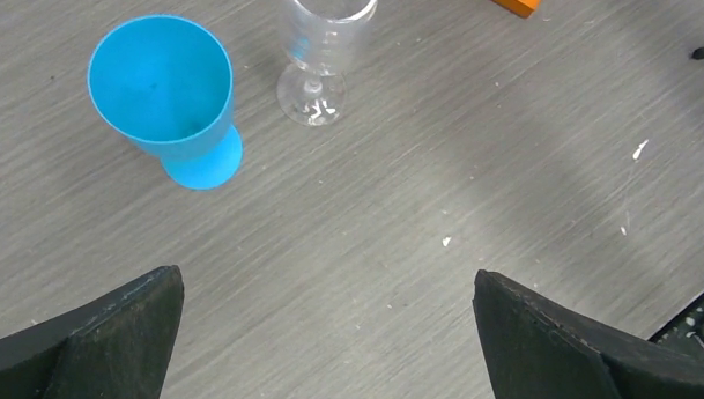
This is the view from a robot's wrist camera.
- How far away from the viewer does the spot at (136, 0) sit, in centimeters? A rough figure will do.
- About 48 cm.
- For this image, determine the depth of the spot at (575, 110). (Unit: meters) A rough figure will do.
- About 0.52 m.
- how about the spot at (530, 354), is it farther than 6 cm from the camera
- Yep.
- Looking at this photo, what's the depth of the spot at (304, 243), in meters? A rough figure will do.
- About 0.46 m.
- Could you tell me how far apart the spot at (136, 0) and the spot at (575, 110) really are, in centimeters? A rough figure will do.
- About 45 cm.
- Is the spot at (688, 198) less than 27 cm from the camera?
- Nope.
